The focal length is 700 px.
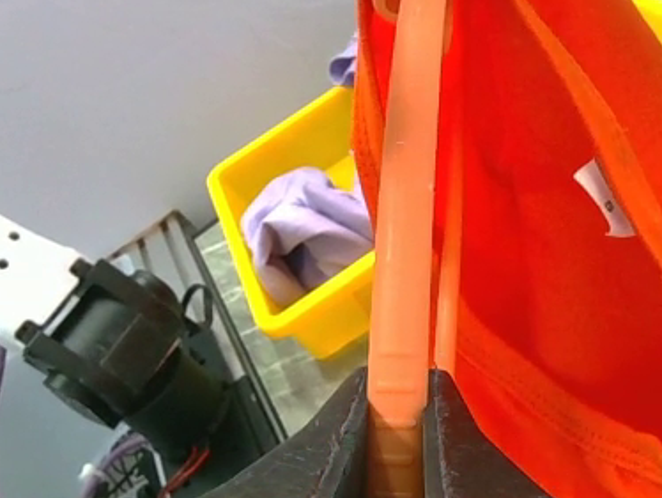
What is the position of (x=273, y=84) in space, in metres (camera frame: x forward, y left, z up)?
(0.740, 0.057, 0.167)

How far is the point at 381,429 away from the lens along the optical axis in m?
0.12

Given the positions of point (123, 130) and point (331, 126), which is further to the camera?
point (123, 130)

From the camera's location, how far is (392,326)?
123 millimetres

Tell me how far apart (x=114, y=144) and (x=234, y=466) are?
0.37 m

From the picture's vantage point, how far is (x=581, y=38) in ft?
0.60

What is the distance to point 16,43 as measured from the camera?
64.8 cm

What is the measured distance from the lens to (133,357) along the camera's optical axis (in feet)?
1.41

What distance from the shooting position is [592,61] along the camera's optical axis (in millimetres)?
187

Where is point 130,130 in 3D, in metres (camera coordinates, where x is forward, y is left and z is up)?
(0.714, 0.192, 0.114)

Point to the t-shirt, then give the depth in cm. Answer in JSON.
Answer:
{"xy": [554, 199], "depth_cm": 19.0}

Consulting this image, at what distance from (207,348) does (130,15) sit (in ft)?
1.03

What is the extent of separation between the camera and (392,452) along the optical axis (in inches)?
4.50

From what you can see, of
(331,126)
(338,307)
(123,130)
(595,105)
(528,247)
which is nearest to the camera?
(595,105)

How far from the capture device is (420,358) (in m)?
0.12

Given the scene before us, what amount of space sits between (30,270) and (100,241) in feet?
1.13

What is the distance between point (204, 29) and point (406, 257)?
617mm

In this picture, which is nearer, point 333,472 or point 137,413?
point 333,472
